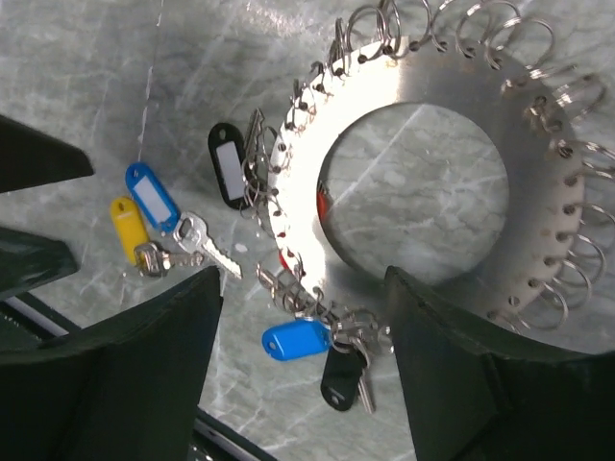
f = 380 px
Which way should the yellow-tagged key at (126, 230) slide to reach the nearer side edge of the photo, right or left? left
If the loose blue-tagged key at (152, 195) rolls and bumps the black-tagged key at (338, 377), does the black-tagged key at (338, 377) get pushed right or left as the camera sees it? right
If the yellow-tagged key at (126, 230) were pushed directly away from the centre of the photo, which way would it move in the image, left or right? left
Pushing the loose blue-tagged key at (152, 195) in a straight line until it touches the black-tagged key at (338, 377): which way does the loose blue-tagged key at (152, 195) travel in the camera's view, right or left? right
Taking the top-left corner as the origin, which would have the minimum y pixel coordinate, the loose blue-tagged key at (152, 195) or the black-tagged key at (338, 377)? the loose blue-tagged key
